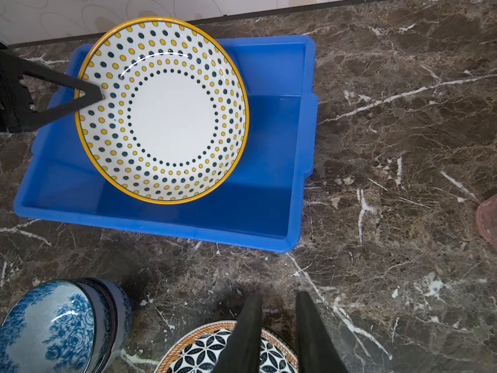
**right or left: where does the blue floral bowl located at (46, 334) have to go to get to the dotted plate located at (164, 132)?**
right

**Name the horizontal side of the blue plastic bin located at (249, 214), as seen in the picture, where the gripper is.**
right

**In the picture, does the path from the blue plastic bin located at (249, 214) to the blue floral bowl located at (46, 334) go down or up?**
down

